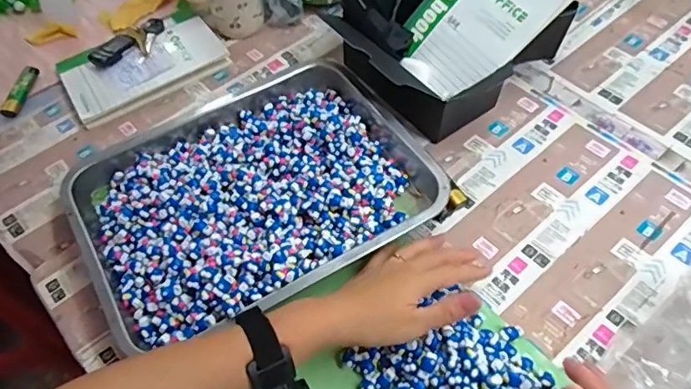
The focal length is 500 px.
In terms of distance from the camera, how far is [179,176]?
0.53 m

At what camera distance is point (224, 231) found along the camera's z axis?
49.7 cm

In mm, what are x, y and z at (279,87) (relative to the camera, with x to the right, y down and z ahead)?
(-83, -130, 623)

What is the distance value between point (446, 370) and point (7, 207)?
50.3cm

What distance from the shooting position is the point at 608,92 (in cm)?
63.7

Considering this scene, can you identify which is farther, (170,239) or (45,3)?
(45,3)

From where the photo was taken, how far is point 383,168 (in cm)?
55.2

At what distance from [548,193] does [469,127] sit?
0.12 metres

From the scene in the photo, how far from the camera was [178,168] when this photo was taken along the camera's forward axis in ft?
1.77

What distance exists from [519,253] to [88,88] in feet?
1.87

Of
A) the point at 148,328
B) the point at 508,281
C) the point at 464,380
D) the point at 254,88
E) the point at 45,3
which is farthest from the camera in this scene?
the point at 45,3

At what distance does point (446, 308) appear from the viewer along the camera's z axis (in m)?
0.40

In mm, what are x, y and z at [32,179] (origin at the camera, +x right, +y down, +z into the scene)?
(-364, -17, 565)

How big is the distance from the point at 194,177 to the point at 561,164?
0.40 m

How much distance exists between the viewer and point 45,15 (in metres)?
0.78

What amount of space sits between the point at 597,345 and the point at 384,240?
0.21 meters

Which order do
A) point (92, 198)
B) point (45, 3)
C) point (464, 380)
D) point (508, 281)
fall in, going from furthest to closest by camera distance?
point (45, 3) > point (92, 198) > point (508, 281) > point (464, 380)

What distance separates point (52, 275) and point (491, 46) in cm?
53.9

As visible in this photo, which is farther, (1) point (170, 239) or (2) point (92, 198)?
(2) point (92, 198)

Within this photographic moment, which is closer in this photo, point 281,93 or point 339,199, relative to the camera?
point 339,199

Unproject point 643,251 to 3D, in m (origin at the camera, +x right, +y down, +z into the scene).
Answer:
(0.292, 0.058, 0.509)

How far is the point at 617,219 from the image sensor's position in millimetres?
531

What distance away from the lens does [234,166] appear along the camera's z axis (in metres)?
0.54
